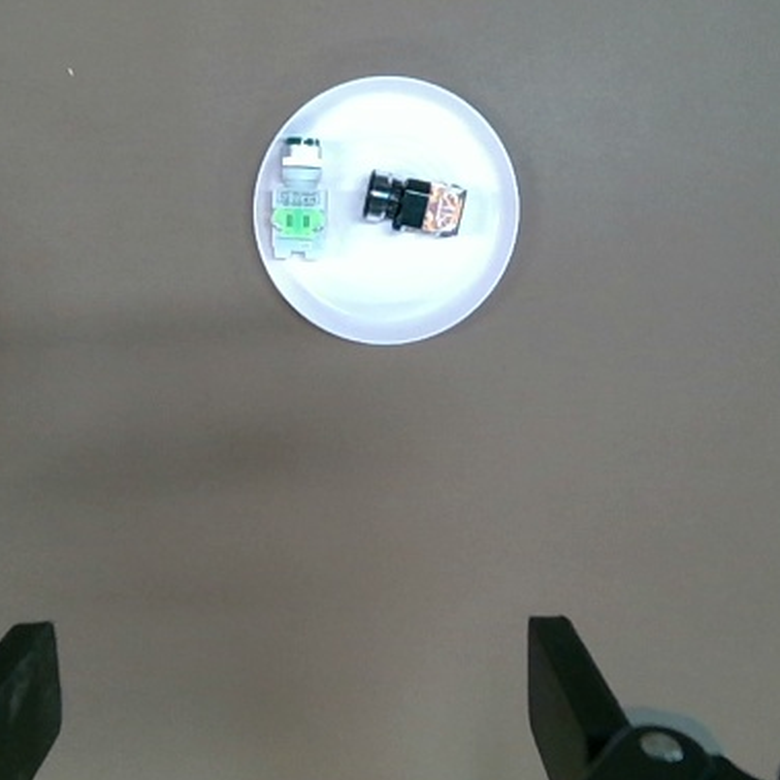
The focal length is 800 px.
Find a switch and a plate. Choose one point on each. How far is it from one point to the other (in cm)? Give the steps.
Switch: pixel (413, 203), depth: about 55.1 cm
Plate: pixel (393, 306), depth: about 58.3 cm
Difference across the image: about 7.1 cm
Depth difference = 58.3 - 55.1 = 3.2 cm
Total distance = sqrt(difference across the image^2 + depth difference^2) = sqrt(7.1^2 + 3.2^2) = 7.8 cm
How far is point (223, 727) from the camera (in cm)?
64.9
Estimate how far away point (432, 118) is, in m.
0.557
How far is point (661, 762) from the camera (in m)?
0.100
